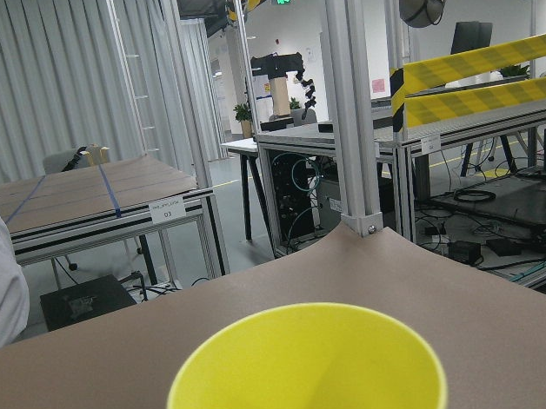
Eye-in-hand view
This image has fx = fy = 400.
- What's the range from the camera to the spot at (441, 71), in feet? Don't use digits.
- four feet
- Which lies at the greater depth: the spot at (544, 108) or the spot at (55, 248)?
- the spot at (544, 108)
- Distance, the spot at (23, 358) to the spot at (544, 108), in feet? Don't use digits.
- six feet
- Camera distance of the spot at (503, 128), in feet? Don't use digits.
- five feet
